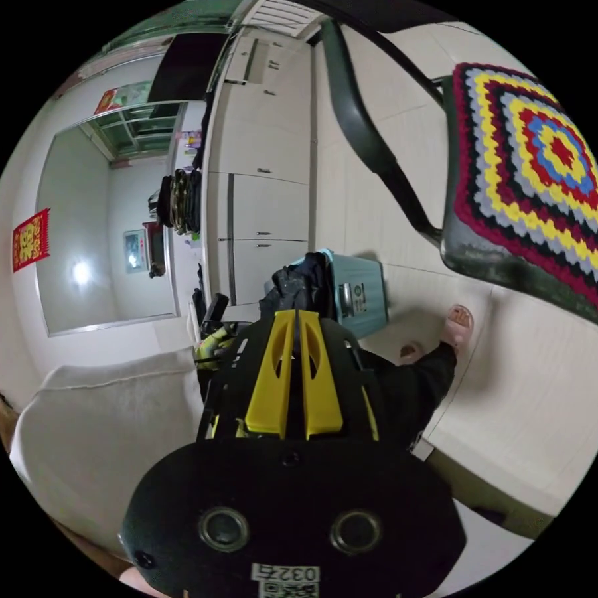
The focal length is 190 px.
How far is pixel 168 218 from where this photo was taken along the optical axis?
0.824 meters

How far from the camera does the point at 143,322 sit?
115.6 cm

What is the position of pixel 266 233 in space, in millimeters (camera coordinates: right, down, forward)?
(-185, -379, 1038)

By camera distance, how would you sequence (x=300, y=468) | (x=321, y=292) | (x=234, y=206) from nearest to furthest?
(x=300, y=468) < (x=321, y=292) < (x=234, y=206)

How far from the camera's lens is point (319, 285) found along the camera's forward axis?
622 mm

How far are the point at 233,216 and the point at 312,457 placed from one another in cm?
105.0

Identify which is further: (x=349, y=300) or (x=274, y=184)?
(x=274, y=184)

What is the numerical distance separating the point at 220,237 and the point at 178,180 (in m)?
0.399

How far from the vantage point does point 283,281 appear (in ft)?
2.423

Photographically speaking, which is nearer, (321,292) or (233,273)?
(321,292)

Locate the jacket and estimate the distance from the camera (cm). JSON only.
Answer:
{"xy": [298, 279], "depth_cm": 65.2}

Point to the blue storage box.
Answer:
(362, 293)

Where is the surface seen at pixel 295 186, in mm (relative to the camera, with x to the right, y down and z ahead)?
(-18, -688, 1043)

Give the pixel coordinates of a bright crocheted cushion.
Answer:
[545,160]

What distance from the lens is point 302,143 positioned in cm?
96.7

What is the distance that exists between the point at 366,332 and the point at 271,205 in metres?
0.844

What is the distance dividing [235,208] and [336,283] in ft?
2.220

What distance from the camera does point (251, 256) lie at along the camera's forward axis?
3.383 ft

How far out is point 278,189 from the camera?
0.992 metres

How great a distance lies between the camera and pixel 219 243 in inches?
35.77
